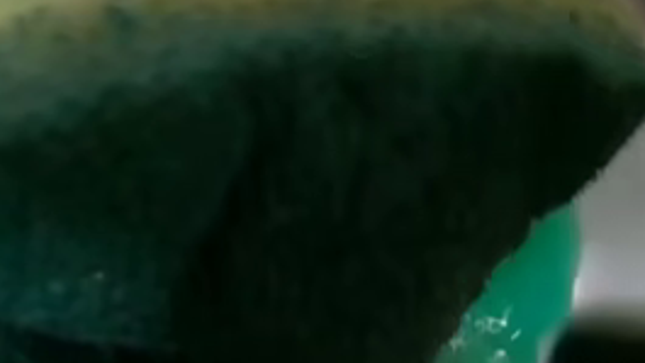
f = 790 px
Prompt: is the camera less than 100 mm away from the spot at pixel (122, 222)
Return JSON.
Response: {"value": true}

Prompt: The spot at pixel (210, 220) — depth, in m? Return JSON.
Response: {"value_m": 0.077}

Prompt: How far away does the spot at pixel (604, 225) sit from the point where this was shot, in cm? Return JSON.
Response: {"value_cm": 12.9}

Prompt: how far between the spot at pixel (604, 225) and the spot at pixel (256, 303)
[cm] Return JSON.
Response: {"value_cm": 7.2}

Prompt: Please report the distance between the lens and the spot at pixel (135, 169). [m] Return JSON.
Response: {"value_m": 0.075}

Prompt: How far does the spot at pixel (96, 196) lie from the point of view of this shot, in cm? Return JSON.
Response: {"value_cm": 7.6}

